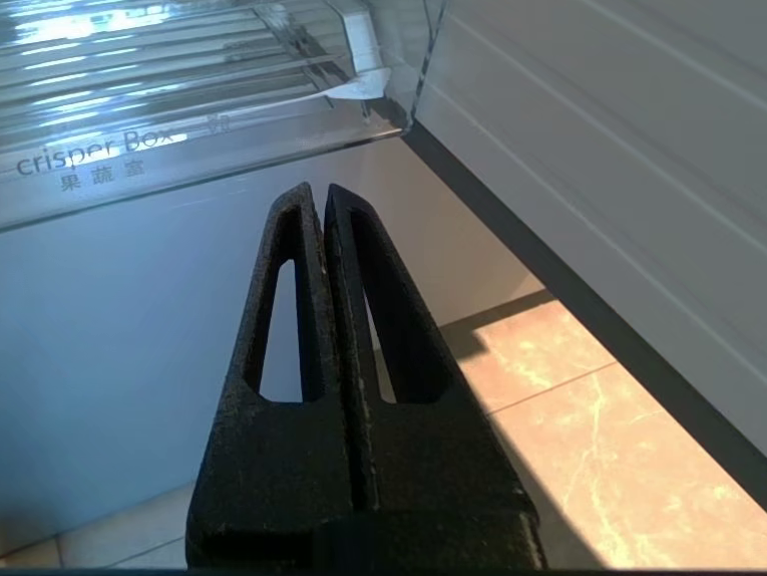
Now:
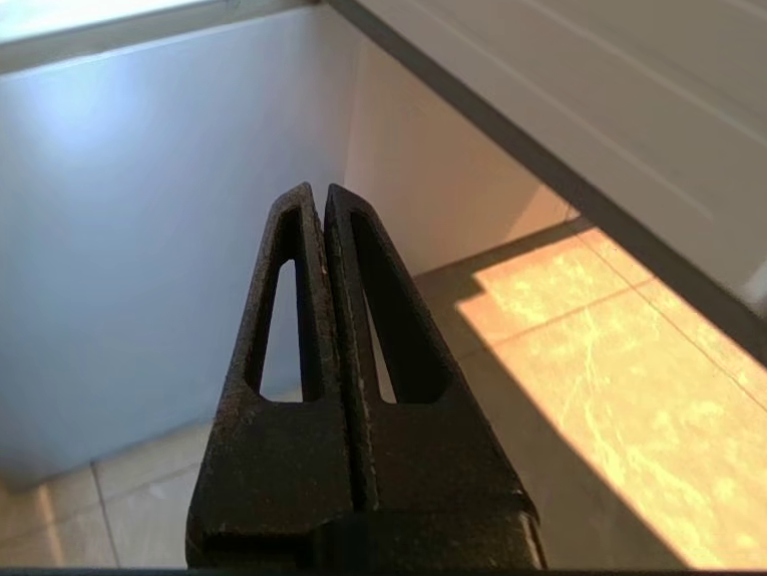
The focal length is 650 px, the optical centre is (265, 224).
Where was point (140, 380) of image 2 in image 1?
[112, 456]
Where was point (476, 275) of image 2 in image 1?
[478, 331]
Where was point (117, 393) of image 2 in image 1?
[85, 470]
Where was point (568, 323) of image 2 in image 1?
[574, 389]
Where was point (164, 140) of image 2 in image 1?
[145, 218]
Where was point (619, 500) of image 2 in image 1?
out of view
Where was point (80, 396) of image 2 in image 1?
[43, 475]
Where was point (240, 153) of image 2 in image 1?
[231, 228]
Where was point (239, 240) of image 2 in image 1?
[226, 316]
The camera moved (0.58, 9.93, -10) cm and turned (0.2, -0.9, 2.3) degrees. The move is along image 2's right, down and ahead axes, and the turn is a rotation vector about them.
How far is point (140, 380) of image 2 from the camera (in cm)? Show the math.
Same point in image 1: (112, 456)
Lens distortion: small
Corrected for the turn = (112, 456) rotated by (-0.2, 0.9, -2.3) degrees = (132, 463)
Disparity in y = 463 - 380 = 83 px
Pixels from centre = 463 - 224 = 239 px
Depth = (focal length * move down - pixels from centre * move ahead) / disparity = (650 * 9.93 - 239 * (-10)) / 83 = (6454.5 - (-2390)) / 83 = 8844.5 / 83 = 106.6 cm
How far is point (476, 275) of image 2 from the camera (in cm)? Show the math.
Same point in image 1: (478, 331)
Lens distortion: small
Corrected for the turn = (478, 331) rotated by (-0.2, 0.9, -2.3) degrees = (494, 325)
Disparity in y = 325 - 275 = 50 px
Pixels from centre = 325 - 224 = 101 px
Depth = (focal length * move down - pixels from centre * move ahead) / disparity = (650 * 9.93 - 101 * (-10)) / 50 = (6454.5 - (-1010)) / 50 = 7464.5 / 50 = 149.3 cm
